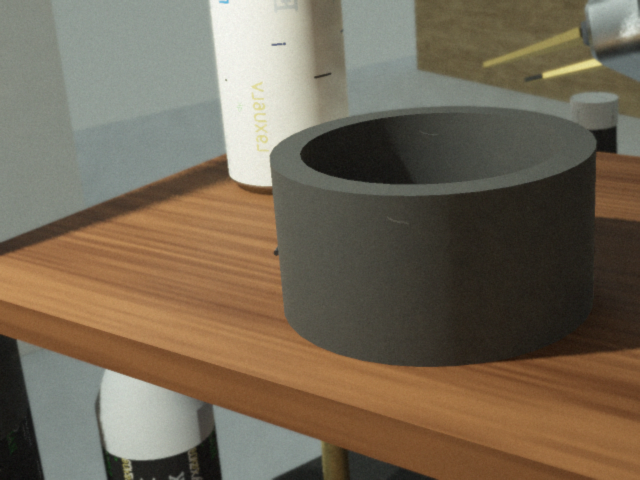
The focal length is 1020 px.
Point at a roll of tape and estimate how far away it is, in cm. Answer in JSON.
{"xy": [436, 240], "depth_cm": 25.7}
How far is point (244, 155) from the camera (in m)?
0.416
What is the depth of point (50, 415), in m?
2.430
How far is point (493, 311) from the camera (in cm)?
26.5
